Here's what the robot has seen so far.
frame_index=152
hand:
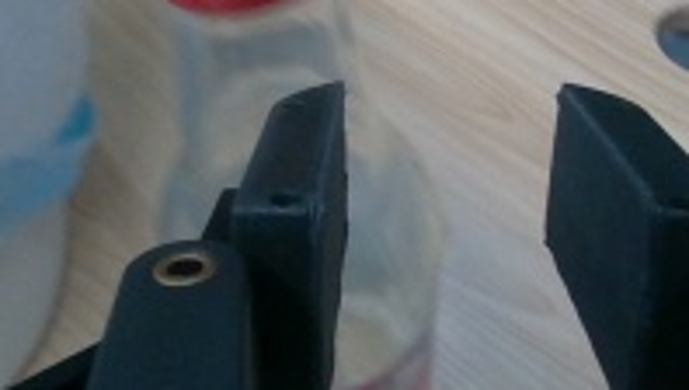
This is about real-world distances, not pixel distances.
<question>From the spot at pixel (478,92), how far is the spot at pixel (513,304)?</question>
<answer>0.105 meters or so.</answer>
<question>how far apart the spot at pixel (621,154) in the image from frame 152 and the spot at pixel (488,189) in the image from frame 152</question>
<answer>They're about 0.234 meters apart.</answer>
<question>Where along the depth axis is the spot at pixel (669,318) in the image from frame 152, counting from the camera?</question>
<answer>Roughly 0.078 meters.</answer>
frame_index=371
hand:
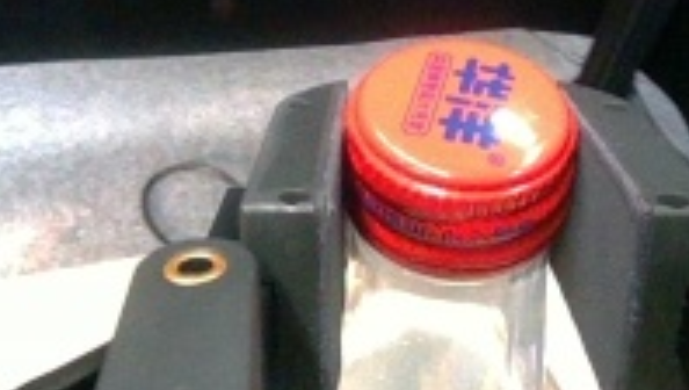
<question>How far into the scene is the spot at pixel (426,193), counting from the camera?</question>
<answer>Its depth is about 0.087 meters.</answer>
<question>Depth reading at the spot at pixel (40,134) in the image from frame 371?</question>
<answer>Around 1.490 meters.</answer>
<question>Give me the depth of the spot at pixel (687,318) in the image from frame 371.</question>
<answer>Depth: 0.078 meters.</answer>
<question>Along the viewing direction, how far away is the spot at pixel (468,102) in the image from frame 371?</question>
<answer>Looks like 0.095 meters.</answer>
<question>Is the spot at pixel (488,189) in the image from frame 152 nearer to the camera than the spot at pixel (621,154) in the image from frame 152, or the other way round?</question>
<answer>The spot at pixel (621,154) in the image from frame 152 sits closer.</answer>
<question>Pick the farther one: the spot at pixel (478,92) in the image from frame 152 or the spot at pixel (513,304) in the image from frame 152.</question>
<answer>It would be the spot at pixel (478,92) in the image from frame 152.</answer>
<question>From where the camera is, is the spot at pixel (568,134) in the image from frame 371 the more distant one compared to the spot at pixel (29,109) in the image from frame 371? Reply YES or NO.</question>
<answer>NO</answer>
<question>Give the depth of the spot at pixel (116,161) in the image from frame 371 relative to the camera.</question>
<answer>The depth is 1.471 meters.</answer>
